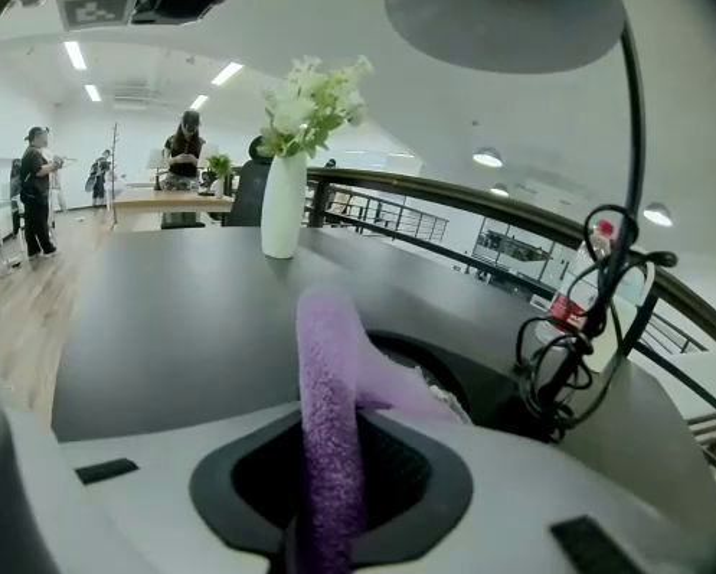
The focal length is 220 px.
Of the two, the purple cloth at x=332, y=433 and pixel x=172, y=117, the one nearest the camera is the purple cloth at x=332, y=433.
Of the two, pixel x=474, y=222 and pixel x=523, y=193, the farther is pixel x=474, y=222.
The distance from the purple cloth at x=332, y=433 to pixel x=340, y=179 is 107 cm.
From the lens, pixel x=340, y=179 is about 98 cm away.
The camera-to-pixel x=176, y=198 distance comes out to 98 cm.
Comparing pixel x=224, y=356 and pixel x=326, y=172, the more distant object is pixel x=326, y=172.
